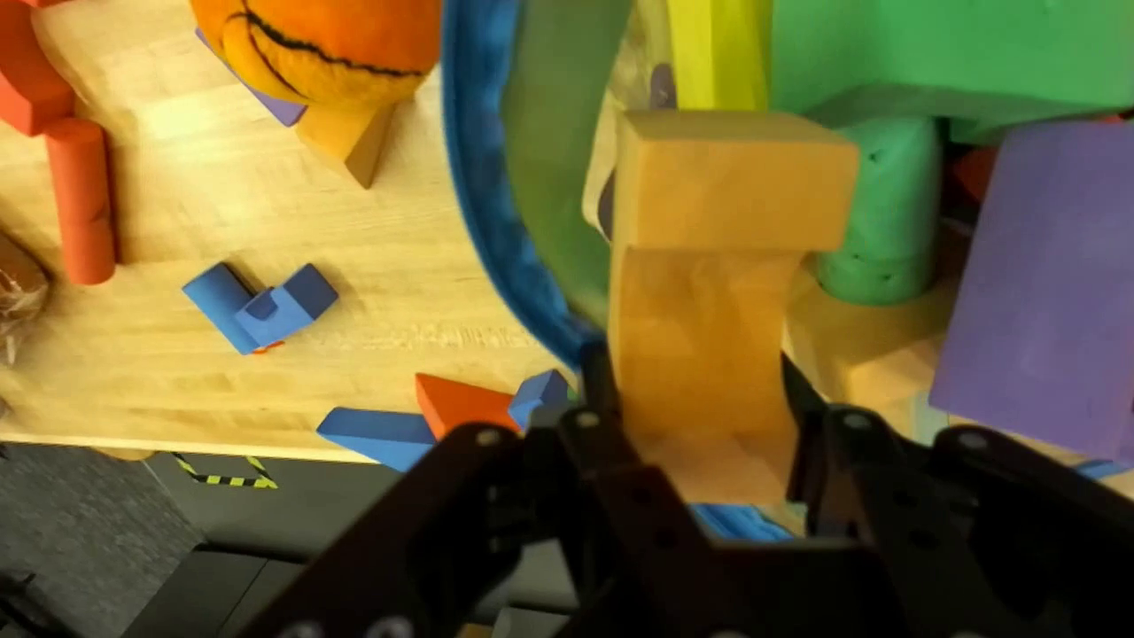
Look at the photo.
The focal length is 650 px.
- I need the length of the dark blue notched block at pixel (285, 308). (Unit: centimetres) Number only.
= 8.1
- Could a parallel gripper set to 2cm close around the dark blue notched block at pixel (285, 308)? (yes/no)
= no
